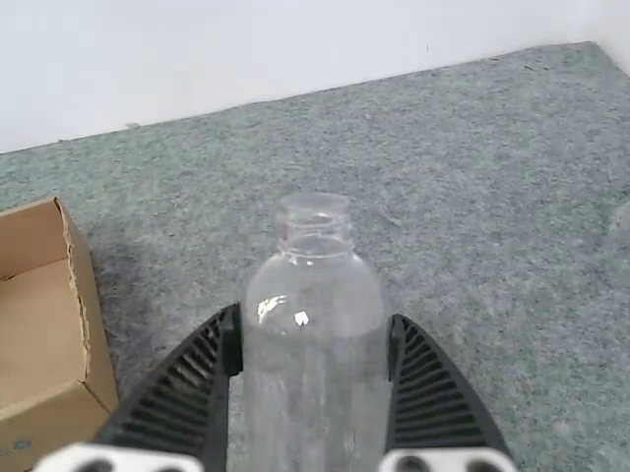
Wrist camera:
Hey, which is nearer the camera, the point at (434, 57) or the point at (262, 343)? The point at (262, 343) is nearer.
What distance is the point at (502, 420) from the camera at? It's about 24.3 centimetres away.
Along the viewing direction, how far away is the point at (571, 291)? Approximately 30.0 centimetres.
Is the point at (528, 419) at a shallower depth than the point at (97, 109)? Answer yes or no. Yes
From this vantage point, how far off is the point at (182, 102)? Its depth is about 47.1 centimetres.
How far off is the point at (528, 419) from the point at (502, 420)? roughly 1.4 centimetres
